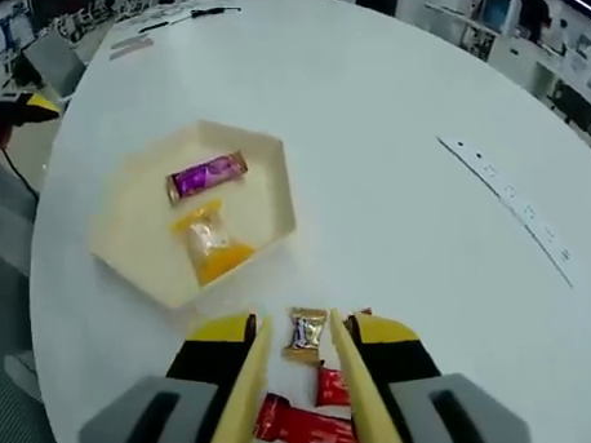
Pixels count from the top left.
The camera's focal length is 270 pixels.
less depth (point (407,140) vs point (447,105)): point (407,140)
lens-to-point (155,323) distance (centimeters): 20
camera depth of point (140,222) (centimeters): 25
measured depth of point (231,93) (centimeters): 40
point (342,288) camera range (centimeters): 22
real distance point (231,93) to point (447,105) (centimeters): 39
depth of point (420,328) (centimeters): 20
